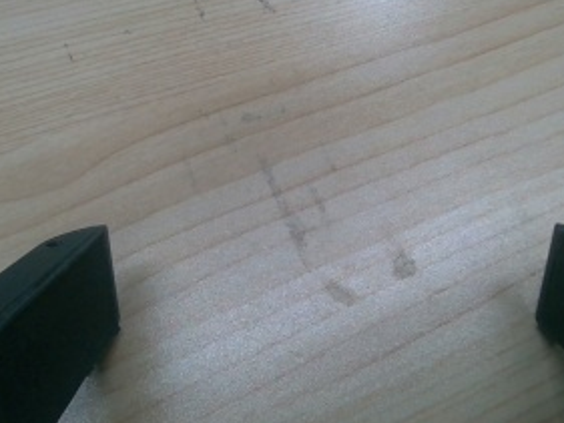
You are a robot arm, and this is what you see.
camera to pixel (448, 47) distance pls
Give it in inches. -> It's roughly 5.4 in from the lens.
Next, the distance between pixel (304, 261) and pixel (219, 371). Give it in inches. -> I'd say 1.3 in.
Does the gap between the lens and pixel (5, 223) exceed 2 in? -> yes
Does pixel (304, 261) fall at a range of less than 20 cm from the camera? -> yes
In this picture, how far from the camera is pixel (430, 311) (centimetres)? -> Close to 10.2 cm.
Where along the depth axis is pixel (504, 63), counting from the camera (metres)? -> Maybe 0.134 m.
